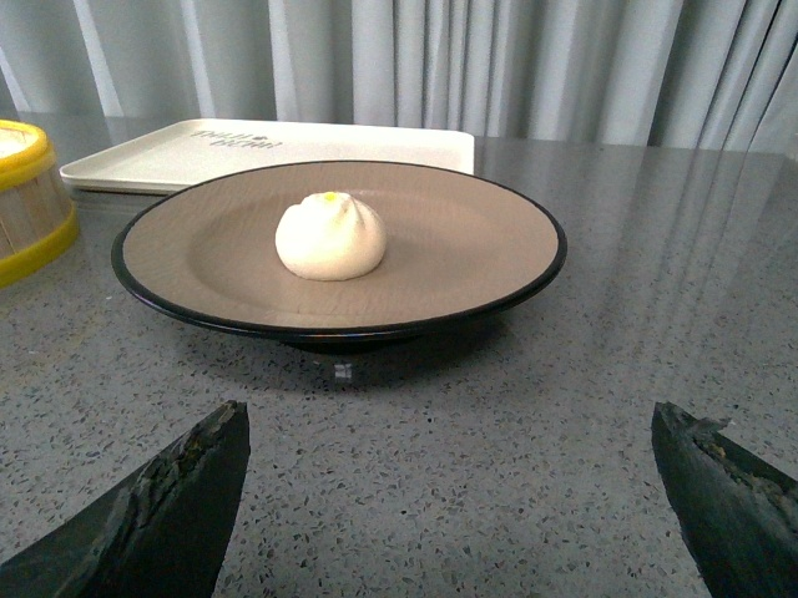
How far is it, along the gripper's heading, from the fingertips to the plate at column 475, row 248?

about 7.3 in

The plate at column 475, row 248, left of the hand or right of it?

right

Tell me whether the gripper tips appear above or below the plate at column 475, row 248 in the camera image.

below

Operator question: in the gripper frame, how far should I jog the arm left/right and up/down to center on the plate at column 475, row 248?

1.4 in right, then 1.7 in down

